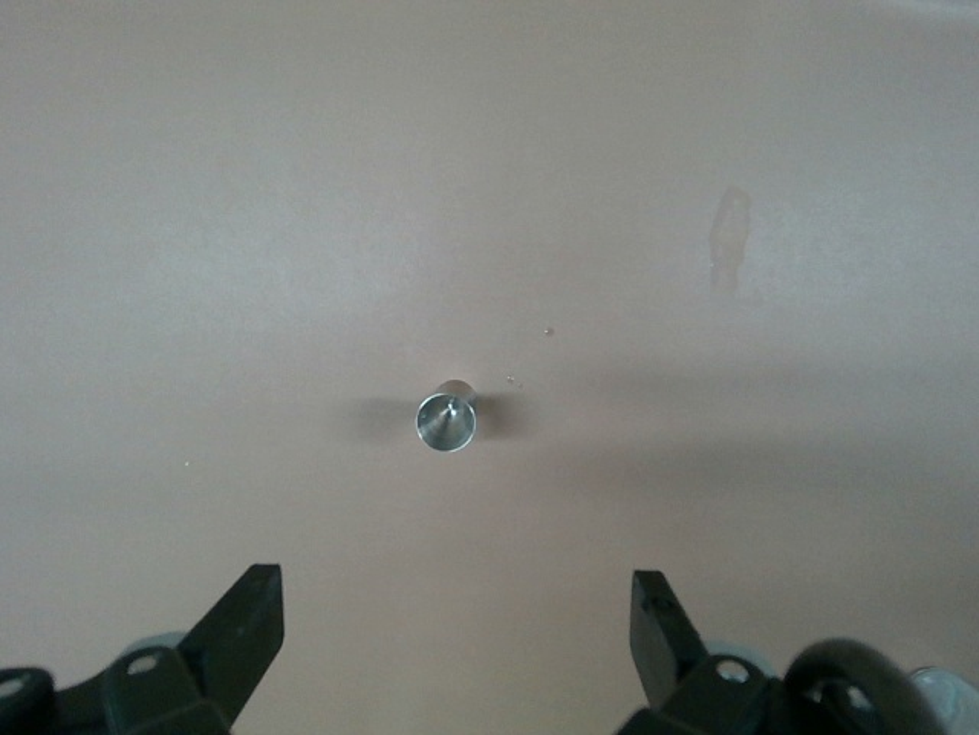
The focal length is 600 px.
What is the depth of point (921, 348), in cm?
59.3
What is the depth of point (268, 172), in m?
0.572
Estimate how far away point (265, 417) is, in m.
0.597
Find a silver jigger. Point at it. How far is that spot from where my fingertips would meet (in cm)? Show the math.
Where the fingertips would meet: at (457, 598), depth: about 16.4 cm
Silver jigger: at (445, 421), depth: about 51.3 cm
Forward = object depth - fingertip depth = 51.3 - 16.4 = 34.9 cm
Right of the fingertips: about -3.1 cm
Down from the fingertips: about -2.1 cm
Total distance = sqrt(forward^2 + right^2 + down^2) = sqrt(34.9^2 + (-3.1)^2 + (-2.1)^2) = 35.1 cm
